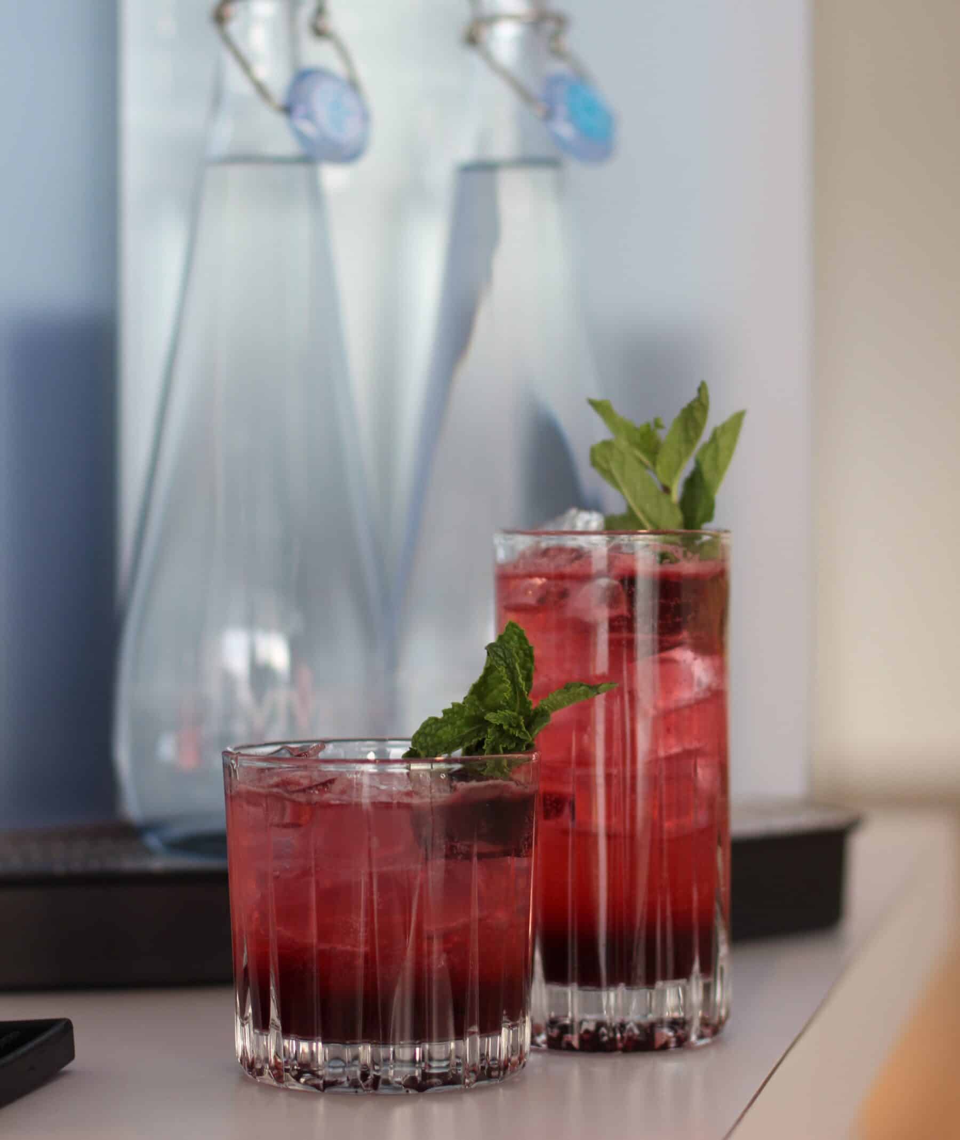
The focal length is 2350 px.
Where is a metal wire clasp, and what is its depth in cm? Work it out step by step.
Location: (554, 45)
Edges: (469, 23), (590, 80)
Span in pixels = sqrt((590 - 469)^2 + (80 - 23)^2) = 134 px
Physical span ≈ 5.1 cm
Distance = focal length * physical span / span in pixels = 2350 * 5.1 / 134 = 89.4 cm
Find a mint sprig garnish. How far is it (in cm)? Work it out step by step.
Location: (497, 710)
Edges: (408, 758), (614, 683)
Span in pixels = sqrt((614 - 408)^2 + (758 - 683)^2) = 219 px
Physical span ≈ 5.7 cm
Distance = focal length * physical span / span in pixels = 2350 * 5.7 / 219 = 61.2 cm
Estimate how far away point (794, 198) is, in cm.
116.7
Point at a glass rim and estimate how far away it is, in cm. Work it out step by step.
Location: (358, 762)
Edges: (221, 755), (538, 757)
Span in pixels = sqrt((538 - 221)^2 + (757 - 755)^2) = 317 px
Physical span ≈ 8.2 cm
Distance = focal length * physical span / span in pixels = 2350 * 8.2 / 317 = 60.8 cm
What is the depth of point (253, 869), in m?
0.612
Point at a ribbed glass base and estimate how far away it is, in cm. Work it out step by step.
Location: (382, 1061)
Edges: (241, 1061), (526, 1059)
Span in pixels = sqrt((526 - 241)^2 + (1061 - 1059)^2) = 285 px
Physical span ≈ 7.3 cm
Distance = focal length * physical span / span in pixels = 2350 * 7.3 / 285 = 60.2 cm
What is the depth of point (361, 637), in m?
0.865
